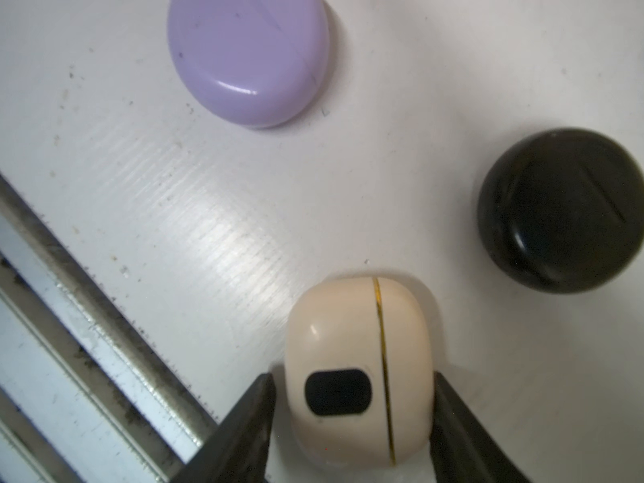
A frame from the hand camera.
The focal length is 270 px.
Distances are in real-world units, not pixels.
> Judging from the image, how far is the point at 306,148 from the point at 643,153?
They're about 12.4 cm apart.
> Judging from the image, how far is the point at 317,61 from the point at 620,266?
They're about 10.8 cm apart.
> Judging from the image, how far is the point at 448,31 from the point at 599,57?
They're about 5.6 cm apart.
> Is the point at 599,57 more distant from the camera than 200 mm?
No.
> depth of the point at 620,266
Looks like 7.2 cm.
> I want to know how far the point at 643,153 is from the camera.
It's roughly 8.6 cm from the lens.
